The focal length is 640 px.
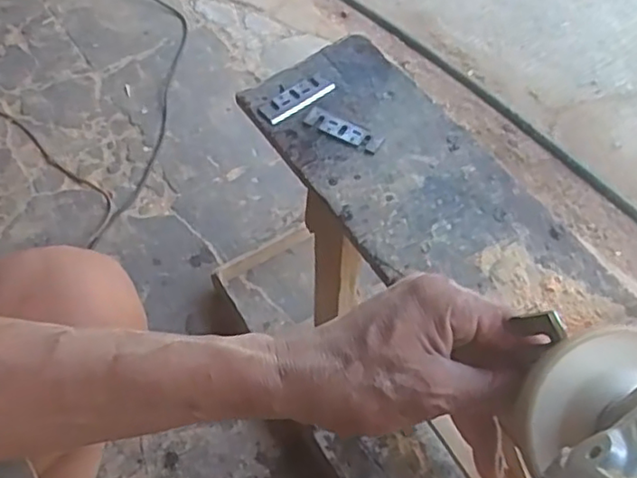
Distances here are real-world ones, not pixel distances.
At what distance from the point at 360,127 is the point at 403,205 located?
0.100 meters

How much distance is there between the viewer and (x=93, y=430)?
343 millimetres

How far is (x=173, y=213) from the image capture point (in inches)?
41.97

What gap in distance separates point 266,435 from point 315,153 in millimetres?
437

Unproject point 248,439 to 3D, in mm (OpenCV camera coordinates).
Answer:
(-96, 273, 867)

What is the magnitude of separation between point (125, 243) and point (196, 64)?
444mm

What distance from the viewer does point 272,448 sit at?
0.860 m

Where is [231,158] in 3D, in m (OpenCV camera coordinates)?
(-0.158, -0.146, 1.145)

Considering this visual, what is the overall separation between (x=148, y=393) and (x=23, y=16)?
126.5 centimetres

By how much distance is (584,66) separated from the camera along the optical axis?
1539 mm

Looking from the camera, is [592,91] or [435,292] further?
[592,91]

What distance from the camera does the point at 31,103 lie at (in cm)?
120.6

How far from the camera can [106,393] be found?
1.070 feet

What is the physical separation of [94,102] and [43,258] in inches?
34.01

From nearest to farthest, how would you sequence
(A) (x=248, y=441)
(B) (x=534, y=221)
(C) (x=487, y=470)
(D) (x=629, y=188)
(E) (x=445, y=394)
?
(E) (x=445, y=394)
(C) (x=487, y=470)
(B) (x=534, y=221)
(A) (x=248, y=441)
(D) (x=629, y=188)

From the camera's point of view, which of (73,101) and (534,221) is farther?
(73,101)

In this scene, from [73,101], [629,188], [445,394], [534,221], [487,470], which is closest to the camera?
[445,394]

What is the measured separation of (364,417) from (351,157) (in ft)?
1.100

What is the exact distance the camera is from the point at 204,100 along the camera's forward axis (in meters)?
1.223

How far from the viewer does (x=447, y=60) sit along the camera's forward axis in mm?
1529

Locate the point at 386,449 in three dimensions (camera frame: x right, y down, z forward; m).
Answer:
(0.091, 0.285, 0.875)

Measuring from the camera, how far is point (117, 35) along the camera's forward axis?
1.315 metres

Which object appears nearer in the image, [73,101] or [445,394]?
[445,394]
